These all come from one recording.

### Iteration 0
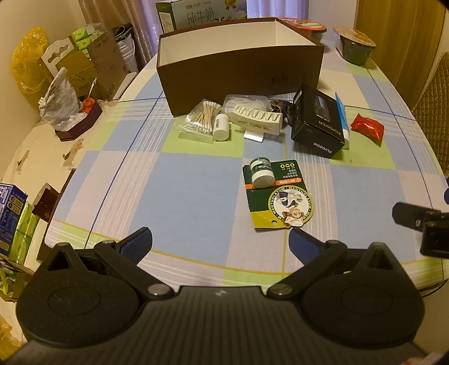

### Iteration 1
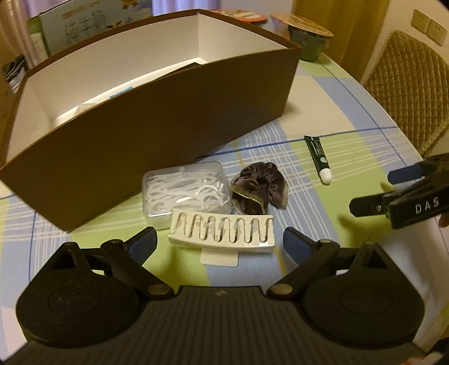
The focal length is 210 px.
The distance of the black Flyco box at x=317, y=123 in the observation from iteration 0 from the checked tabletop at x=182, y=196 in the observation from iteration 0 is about 23 cm.
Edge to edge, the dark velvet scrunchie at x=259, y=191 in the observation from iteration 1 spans 6 cm.
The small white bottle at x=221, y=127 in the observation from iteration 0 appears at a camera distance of 34 cm.
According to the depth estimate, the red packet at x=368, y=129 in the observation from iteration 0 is 33 cm from the camera.
